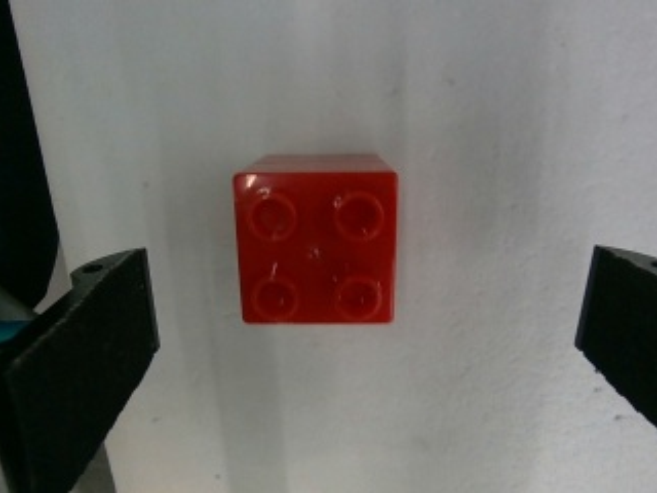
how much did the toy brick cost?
i can't tell its price from a photo.

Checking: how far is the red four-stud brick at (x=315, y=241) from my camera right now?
around 86 millimeters

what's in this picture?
a red brick with four round studs sits on a pale surface between two black gripper fingers.

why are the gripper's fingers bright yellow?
they're black, not yellow

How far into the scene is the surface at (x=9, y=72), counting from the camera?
around 246 millimeters

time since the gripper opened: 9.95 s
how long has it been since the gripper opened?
it's been 9.95 s since the gripper opened.

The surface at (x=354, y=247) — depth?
around 86 millimeters

